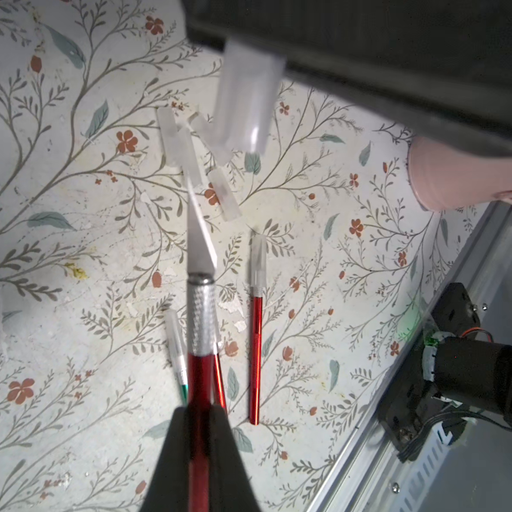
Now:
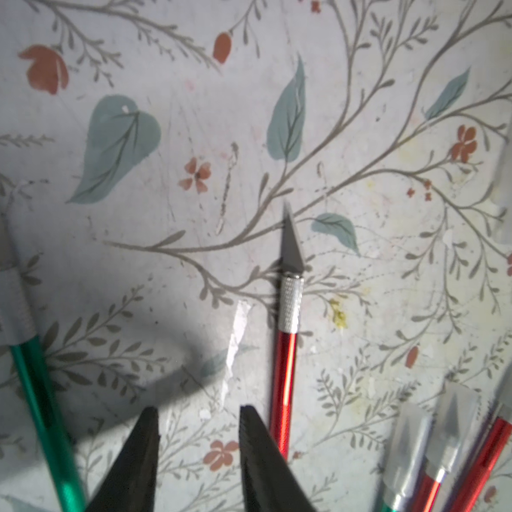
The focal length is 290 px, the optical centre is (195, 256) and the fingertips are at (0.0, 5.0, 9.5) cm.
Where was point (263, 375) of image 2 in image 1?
[32, 327]
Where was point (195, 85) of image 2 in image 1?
out of view
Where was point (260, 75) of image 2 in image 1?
out of view
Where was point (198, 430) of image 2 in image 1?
out of view
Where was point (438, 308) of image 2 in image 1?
[162, 242]
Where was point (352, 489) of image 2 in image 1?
[153, 384]
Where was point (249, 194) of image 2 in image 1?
out of view
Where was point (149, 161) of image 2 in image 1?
out of view
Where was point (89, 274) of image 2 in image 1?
out of view
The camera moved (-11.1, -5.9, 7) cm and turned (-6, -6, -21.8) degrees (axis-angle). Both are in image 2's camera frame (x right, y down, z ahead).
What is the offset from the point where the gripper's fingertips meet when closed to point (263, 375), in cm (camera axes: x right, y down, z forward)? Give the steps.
Match in image 1: (32, 327)
Lens distortion: small
With the camera's turn undone = (32, 327) rotated by (6, 6, 21.8) degrees = (62, 238)
Shift in x = 62 - 263 = -201 px
Pixels from centre = 62 - 195 = -133 px
Depth = (focal length × move right - pixels from centre × move ahead) / shift = (290 × (-11.1) - (-133) × 7) / (-201) = (-3219 - (-931)) / (-201) = -2288 / (-201) = 11.4 cm
Right of the camera ≈ 2.6 cm
Down from the camera ≈ 4.4 cm
From the fingertips = (right, down, depth) - fingertips = (2.6, 4.4, 11.4) - (0.0, 5.0, 9.5) = (2.6, -0.6, 1.9) cm
Between the fingers? no
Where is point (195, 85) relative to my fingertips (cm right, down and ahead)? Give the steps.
Match in image 1: out of view, so can't triangulate
Depth by eye ≈ 9.0 cm
Right of the camera ≈ 0.0 cm
Down from the camera ≈ -5.0 cm
From the fingertips = (right, down, depth) - fingertips = (0.0, -5.0, 9.0) - (0.0, 5.0, 9.5) = (0.0, -10.0, -0.5) cm
Between the fingers? no
